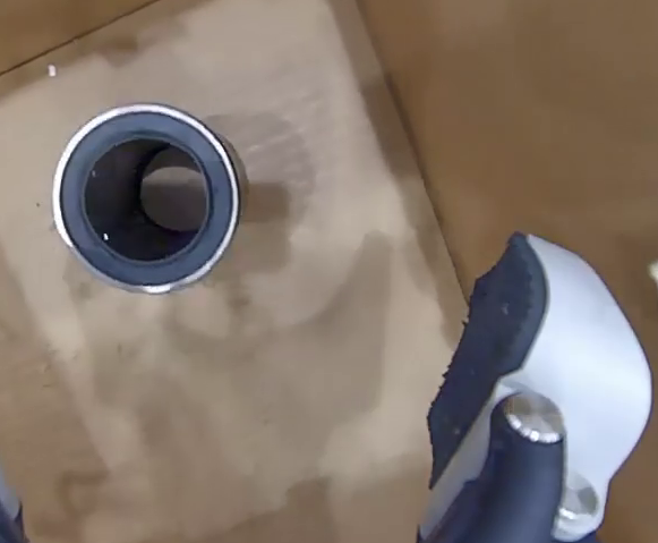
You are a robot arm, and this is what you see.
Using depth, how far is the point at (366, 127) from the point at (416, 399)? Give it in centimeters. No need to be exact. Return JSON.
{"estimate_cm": 11}
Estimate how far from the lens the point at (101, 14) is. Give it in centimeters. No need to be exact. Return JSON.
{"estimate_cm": 18}
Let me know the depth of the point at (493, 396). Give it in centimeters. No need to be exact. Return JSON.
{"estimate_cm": 9}
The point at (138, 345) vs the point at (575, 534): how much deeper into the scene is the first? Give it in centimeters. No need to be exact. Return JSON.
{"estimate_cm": 13}
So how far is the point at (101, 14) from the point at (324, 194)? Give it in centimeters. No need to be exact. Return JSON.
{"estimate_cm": 11}
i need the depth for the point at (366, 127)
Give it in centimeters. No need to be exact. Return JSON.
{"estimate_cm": 21}
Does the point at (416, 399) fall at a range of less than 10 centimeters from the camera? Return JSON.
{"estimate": false}
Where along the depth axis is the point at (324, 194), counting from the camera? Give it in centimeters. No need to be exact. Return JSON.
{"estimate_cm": 21}
